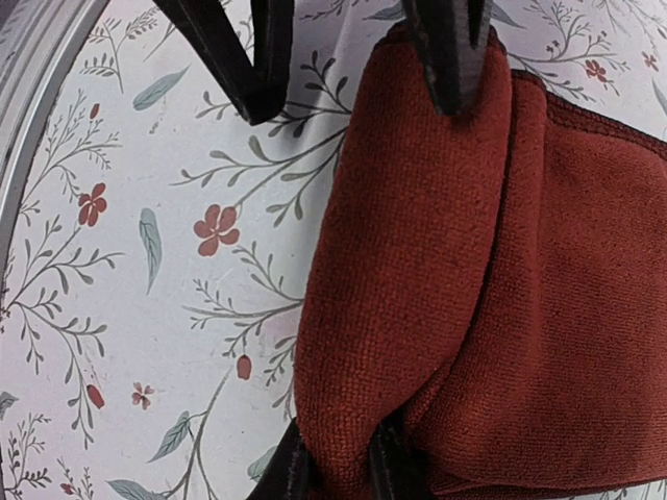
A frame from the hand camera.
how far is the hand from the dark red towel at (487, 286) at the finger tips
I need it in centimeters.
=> The dark red towel at (487, 286) is 5.9 centimeters away.
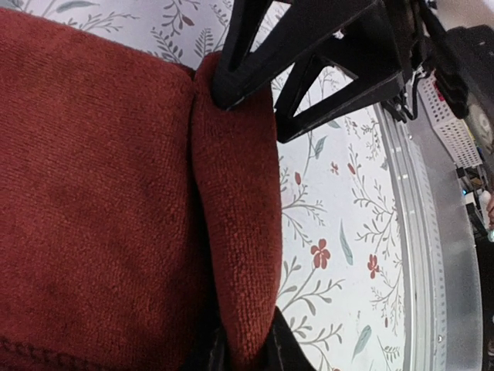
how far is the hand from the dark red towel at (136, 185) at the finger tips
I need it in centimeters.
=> The dark red towel at (136, 185) is 6.5 centimeters away.
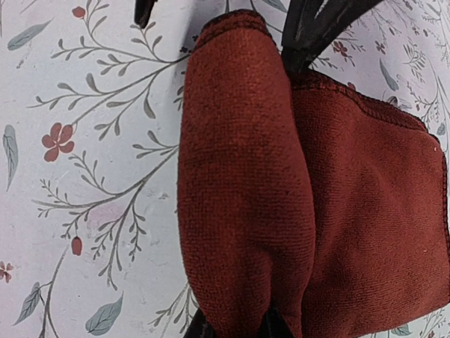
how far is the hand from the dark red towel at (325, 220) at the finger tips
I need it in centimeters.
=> The dark red towel at (325, 220) is 5.4 centimeters away.
